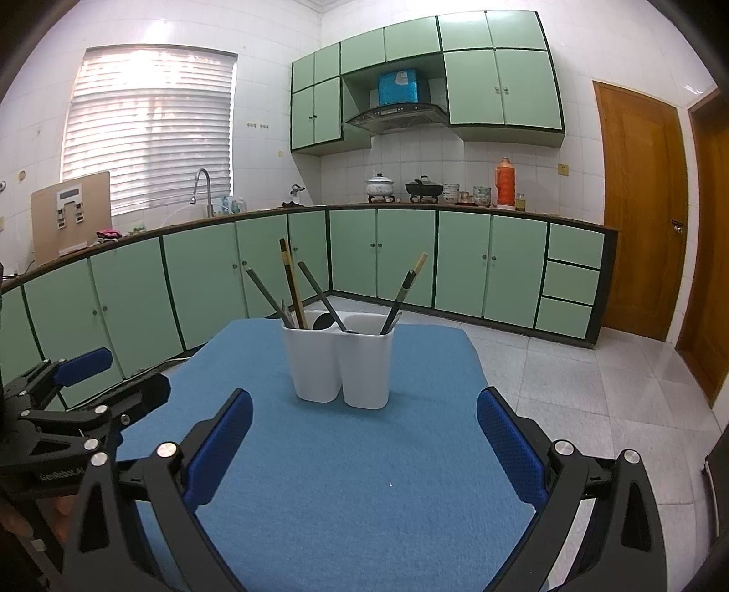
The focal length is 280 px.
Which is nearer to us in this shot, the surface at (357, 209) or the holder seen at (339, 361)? holder seen at (339, 361)
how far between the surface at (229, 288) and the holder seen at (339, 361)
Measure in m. 1.466
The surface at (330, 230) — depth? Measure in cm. 226.5
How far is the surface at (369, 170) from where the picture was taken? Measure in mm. 2449
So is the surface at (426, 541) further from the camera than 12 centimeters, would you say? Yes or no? yes
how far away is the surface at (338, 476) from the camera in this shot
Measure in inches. 10.8
